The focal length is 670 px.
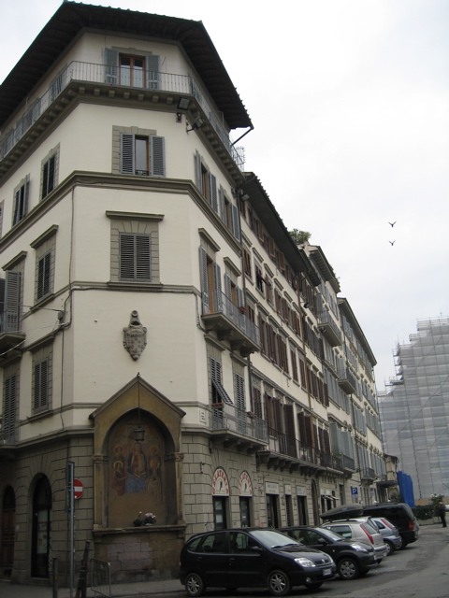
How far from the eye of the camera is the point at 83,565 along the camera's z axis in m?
14.8

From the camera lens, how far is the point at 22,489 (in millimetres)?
22344

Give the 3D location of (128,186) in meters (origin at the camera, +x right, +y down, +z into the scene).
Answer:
(-3.31, -3.90, 22.98)

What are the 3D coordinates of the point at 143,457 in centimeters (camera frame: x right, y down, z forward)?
(-248, 485, 2036)

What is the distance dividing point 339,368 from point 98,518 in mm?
39238

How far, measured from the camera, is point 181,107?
2414 centimetres

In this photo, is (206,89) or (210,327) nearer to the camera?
(210,327)

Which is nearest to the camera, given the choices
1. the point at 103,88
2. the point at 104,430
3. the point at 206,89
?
the point at 104,430

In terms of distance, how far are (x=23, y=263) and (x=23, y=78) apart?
7591 mm

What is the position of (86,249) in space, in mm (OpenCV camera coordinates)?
(-4538, -1615, 21875)

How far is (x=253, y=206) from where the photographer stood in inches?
1344

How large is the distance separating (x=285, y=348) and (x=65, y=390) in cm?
1828

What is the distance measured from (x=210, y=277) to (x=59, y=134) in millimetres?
7685

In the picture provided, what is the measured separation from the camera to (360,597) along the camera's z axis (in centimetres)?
1430

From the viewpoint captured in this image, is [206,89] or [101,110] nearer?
[101,110]

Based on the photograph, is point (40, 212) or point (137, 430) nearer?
point (137, 430)

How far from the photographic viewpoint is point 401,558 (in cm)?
2452

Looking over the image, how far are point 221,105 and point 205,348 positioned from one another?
40.0 feet

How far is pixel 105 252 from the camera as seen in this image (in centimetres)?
2200

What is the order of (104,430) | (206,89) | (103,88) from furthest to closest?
1. (206,89)
2. (103,88)
3. (104,430)

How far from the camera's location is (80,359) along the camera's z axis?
814 inches

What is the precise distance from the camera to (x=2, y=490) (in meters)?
23.8

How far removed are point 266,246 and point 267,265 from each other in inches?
48.6
